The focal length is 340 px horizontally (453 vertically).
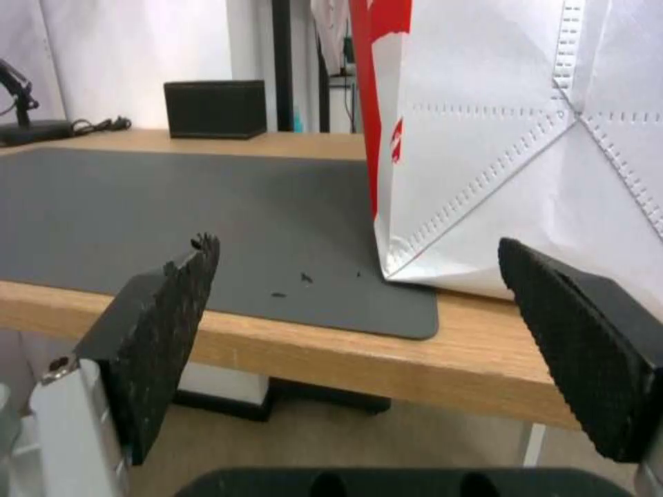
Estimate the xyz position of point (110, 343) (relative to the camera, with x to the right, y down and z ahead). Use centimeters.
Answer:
(-4.9, 1.6, 7.4)

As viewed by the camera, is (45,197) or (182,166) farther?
(182,166)

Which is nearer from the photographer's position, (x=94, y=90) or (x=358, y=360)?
(x=358, y=360)

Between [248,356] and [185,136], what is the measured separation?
26.60 inches

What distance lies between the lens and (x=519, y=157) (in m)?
0.212

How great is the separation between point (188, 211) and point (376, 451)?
93.2 centimetres

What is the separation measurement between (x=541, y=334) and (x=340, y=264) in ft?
0.675

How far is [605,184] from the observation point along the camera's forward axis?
0.651ft

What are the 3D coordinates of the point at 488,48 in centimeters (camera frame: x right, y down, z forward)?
(9.7, -9.3, 20.6)

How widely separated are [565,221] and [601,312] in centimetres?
15.4

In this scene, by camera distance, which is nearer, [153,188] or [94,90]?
[153,188]

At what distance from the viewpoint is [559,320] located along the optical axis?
94mm

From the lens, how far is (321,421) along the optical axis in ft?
3.895

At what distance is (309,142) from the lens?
29.10 inches

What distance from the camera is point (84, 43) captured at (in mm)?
911

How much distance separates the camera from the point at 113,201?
0.443 metres

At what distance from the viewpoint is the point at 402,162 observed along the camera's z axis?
24.4cm
